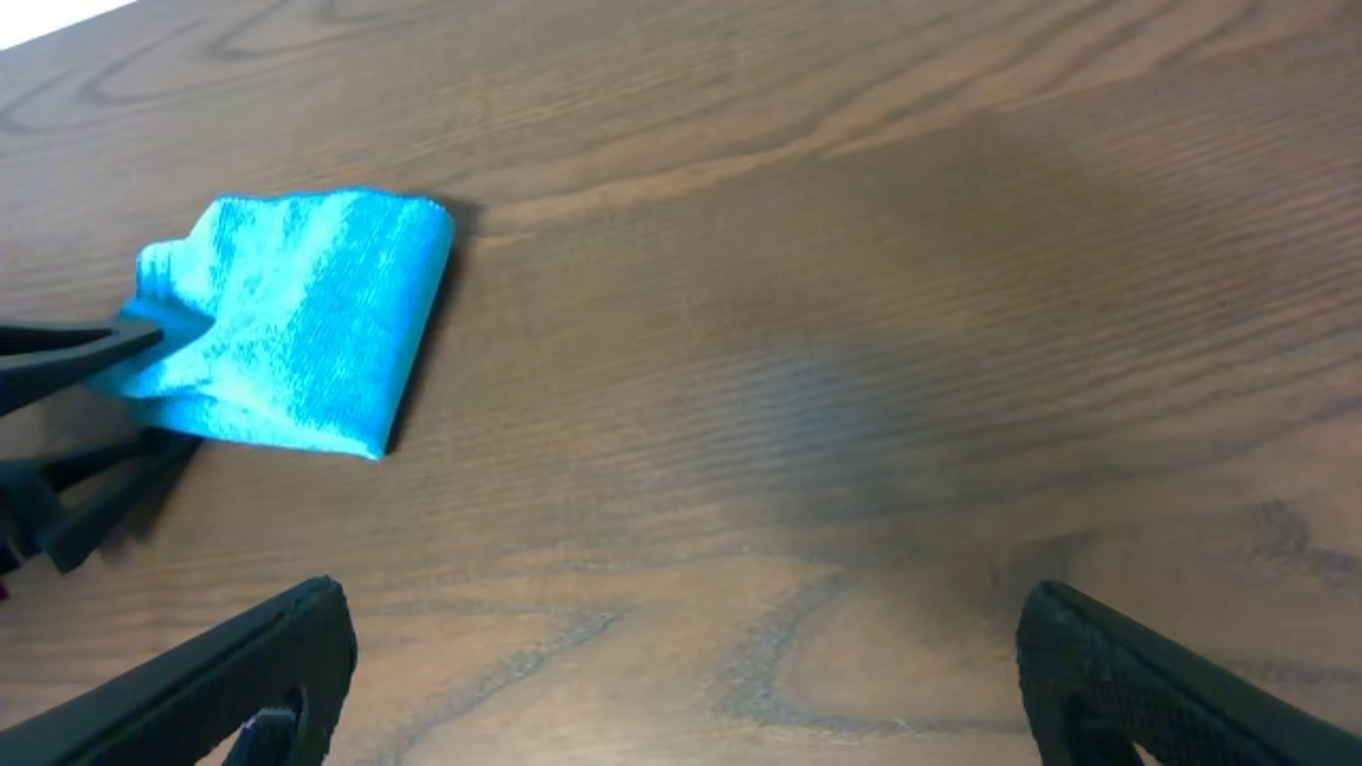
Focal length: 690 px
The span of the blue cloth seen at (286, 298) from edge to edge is 0.12 m.
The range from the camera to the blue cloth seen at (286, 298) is 0.29 m.
